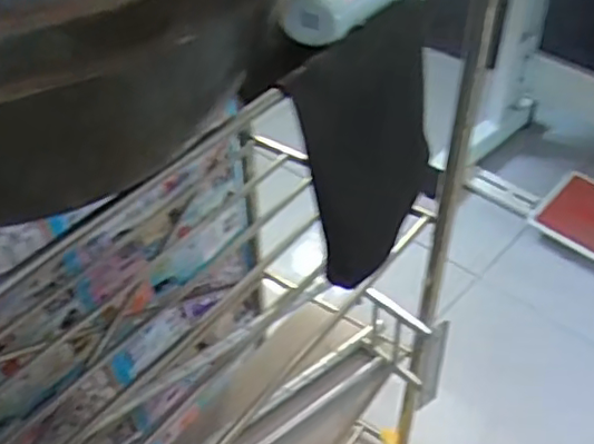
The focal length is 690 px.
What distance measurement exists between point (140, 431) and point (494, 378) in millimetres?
762

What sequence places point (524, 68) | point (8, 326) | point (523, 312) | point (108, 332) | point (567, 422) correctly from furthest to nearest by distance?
point (524, 68), point (523, 312), point (567, 422), point (108, 332), point (8, 326)

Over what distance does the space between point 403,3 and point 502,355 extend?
1110 millimetres

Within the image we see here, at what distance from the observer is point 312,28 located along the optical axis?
50.4 centimetres

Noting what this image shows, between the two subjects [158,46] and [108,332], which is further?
[108,332]

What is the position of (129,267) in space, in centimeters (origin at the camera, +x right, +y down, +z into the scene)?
(-22.3, 6.1, 92.2)

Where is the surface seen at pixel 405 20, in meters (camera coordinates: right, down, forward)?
(0.087, -0.162, 0.555)

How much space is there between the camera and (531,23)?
5.954 feet

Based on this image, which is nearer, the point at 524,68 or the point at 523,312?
the point at 523,312

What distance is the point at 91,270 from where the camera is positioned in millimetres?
862

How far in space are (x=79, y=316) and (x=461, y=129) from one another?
531 mm

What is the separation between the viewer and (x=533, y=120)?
83.20 inches

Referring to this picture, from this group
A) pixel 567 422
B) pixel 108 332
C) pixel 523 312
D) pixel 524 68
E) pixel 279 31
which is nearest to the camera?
pixel 279 31

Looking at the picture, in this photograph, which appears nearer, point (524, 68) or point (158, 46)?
point (158, 46)

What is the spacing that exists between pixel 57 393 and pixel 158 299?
0.625 ft

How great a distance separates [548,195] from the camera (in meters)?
1.79

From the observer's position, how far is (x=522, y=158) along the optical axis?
201.4cm

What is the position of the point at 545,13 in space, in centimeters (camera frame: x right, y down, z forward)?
(65.2, -54.6, 180.0)

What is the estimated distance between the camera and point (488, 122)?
2055mm

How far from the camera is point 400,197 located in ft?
2.67

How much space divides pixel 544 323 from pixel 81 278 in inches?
42.75

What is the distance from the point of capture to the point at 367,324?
1032 millimetres

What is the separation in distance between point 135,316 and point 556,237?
3.801 ft
